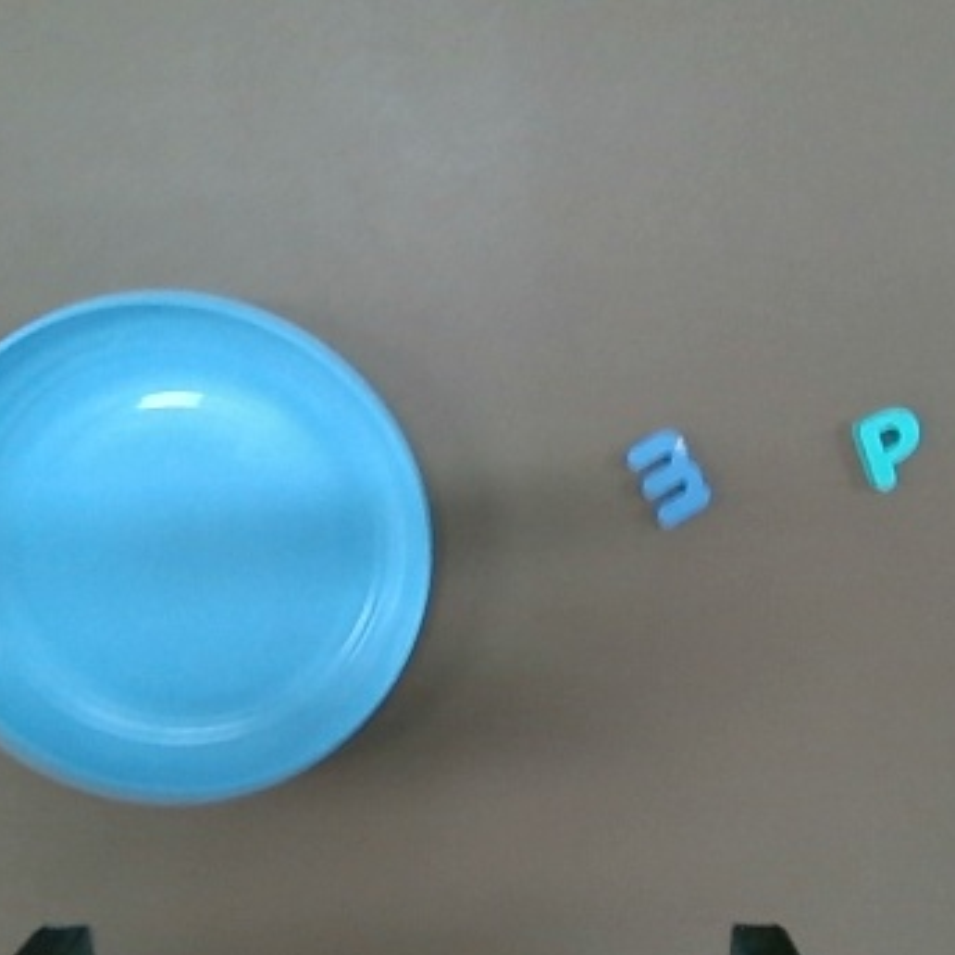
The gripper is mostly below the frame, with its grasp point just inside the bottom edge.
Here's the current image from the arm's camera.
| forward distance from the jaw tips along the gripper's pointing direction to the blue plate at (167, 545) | 10 inches. |
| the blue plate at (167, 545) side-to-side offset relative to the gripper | Left by 5 inches. |
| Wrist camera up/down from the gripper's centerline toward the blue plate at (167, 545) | Up. |
